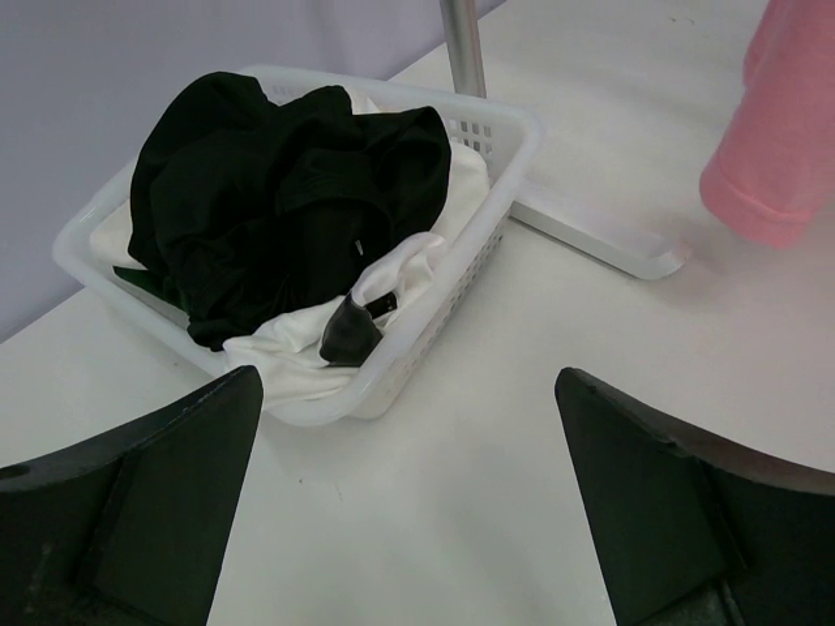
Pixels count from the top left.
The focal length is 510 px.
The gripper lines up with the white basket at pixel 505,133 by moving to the right.
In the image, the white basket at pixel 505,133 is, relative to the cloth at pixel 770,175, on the left.
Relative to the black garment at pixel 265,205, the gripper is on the right.
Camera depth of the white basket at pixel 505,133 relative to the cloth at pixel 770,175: farther.
